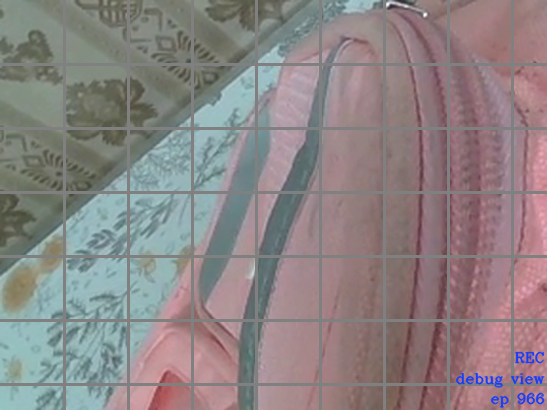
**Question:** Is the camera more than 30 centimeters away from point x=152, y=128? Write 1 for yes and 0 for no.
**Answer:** 1

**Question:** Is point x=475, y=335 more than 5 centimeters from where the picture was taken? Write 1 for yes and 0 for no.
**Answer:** 1

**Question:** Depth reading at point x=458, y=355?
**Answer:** About 9.1 centimeters.

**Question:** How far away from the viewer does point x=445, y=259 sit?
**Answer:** About 9.1 centimeters.

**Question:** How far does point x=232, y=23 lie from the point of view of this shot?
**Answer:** About 54.5 centimeters.

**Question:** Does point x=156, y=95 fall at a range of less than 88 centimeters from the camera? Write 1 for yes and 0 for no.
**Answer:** 1

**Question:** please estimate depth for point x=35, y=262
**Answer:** About 59.8 centimeters.

